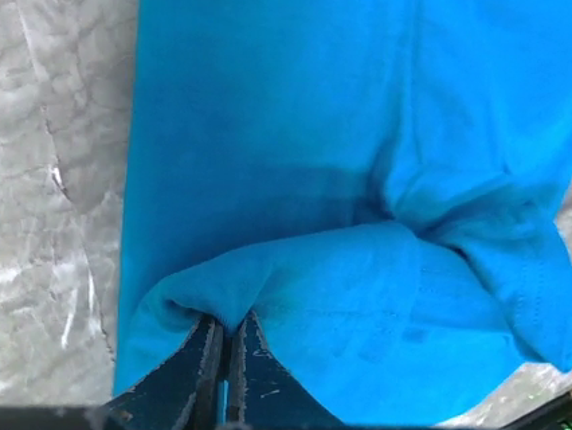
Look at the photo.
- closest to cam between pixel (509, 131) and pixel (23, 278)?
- Pixel (23, 278)
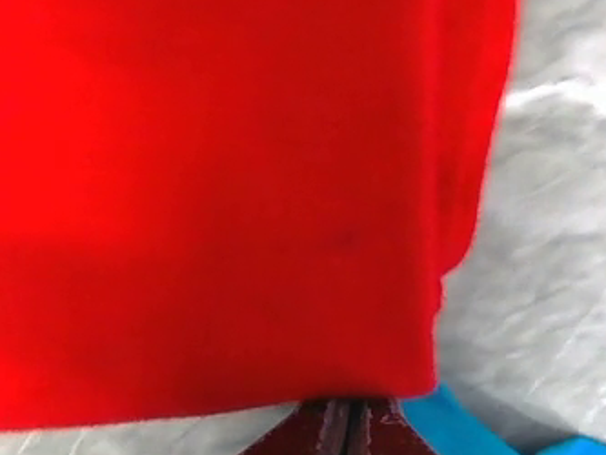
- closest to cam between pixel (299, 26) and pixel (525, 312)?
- Pixel (299, 26)
